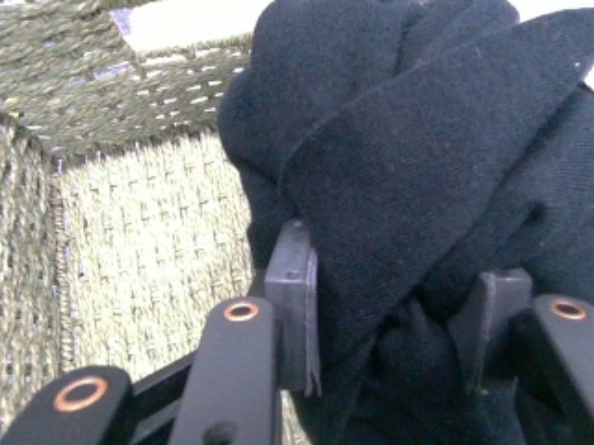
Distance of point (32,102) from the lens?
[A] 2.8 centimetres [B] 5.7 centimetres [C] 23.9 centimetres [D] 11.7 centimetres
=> C
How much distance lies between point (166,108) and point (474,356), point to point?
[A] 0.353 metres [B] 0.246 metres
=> B
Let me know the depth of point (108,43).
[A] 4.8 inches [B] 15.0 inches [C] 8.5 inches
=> C
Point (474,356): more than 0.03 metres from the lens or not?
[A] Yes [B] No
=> A
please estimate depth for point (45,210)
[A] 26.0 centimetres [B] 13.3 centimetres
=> A
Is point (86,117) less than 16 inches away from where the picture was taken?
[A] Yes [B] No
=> A
